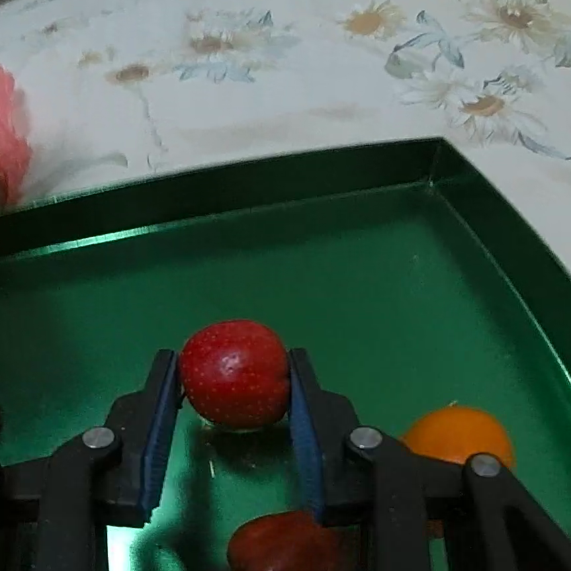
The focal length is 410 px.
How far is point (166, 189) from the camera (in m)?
0.20
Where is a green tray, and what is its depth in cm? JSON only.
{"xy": [383, 260], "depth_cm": 18.7}
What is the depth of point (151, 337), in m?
0.17
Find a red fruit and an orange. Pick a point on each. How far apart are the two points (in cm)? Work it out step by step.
Red fruit: pixel (233, 364), depth ≈ 10.1 cm
Orange: pixel (453, 433), depth ≈ 9.3 cm
Gap in the image plane ≈ 6.5 cm
Depth gap = 10.1 − 9.3 = 0.8 cm
Straight-line distance = √(gap in the image plane² + depth gap²) = √(6.5² + 0.8²) = 6.5 cm
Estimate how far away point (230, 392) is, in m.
0.10
